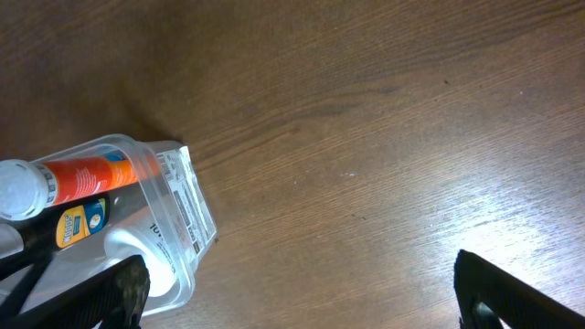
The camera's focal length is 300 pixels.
<question>tcp to the container at (165,199) along the approach axis, how far
Measure in mm.</question>
<answer>119 mm</answer>
<question>Compute the lateral displacement of the container at (165,199) from the center of the fingertips. Measure in mm.</question>
<answer>left: 94 mm</answer>
